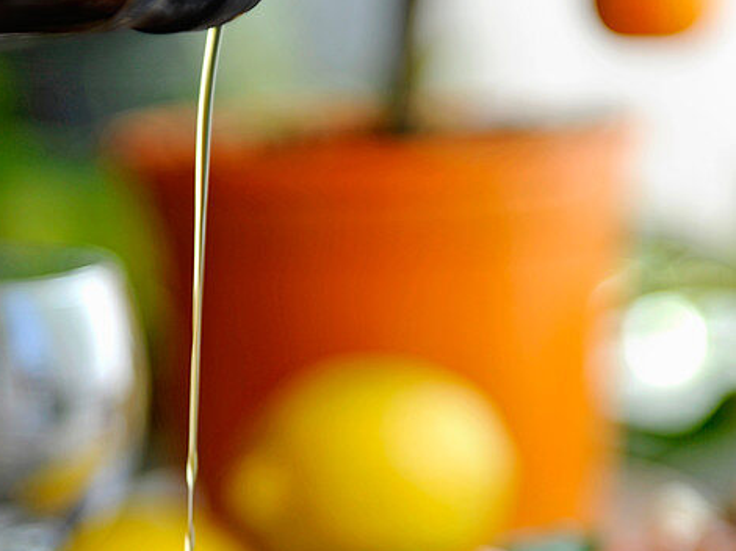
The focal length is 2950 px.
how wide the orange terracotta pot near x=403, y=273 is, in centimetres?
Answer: Maybe 15.6 cm.
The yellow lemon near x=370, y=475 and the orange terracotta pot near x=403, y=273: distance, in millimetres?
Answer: Close to 87 mm.
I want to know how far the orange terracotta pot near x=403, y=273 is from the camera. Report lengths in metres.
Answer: It's 0.875 m away.
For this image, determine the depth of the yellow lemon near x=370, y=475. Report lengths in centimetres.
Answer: Its depth is about 81.5 cm.
